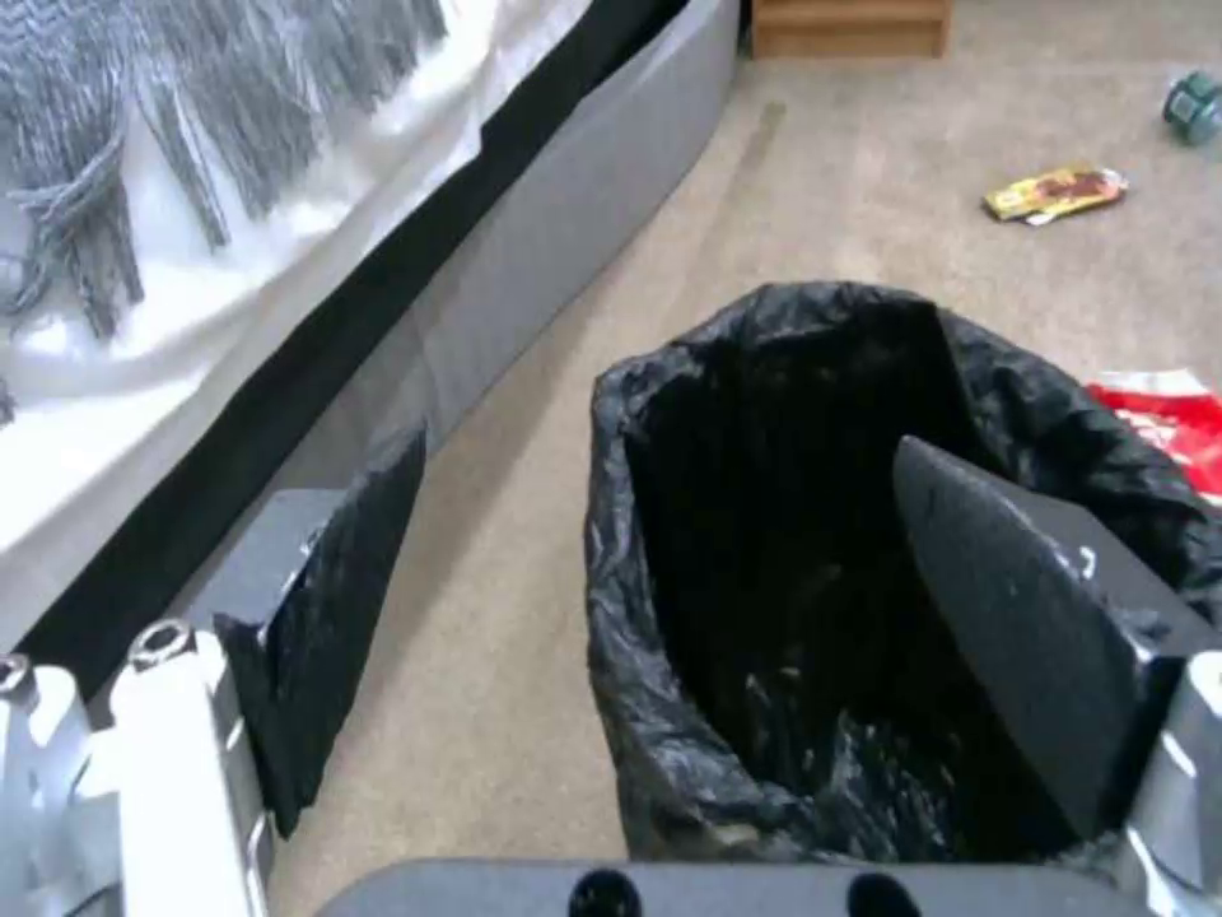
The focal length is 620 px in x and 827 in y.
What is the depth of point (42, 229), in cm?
28.4
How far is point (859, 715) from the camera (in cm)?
45.7
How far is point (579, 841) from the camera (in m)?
0.480
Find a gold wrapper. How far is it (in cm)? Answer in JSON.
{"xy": [1054, 192], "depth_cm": 88.5}
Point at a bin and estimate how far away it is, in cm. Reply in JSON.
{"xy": [789, 534], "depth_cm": 42.4}
